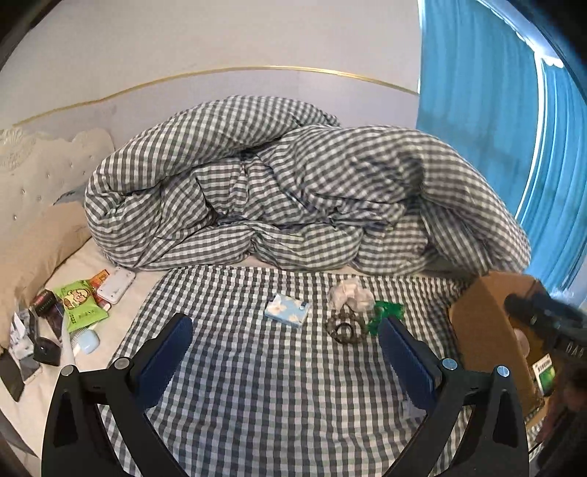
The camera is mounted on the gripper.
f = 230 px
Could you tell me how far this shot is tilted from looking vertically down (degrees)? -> 58°
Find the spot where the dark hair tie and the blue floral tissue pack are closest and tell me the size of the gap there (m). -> 0.038 m
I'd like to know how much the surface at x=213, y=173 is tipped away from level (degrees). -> 77°
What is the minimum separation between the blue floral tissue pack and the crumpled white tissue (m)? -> 0.046 m
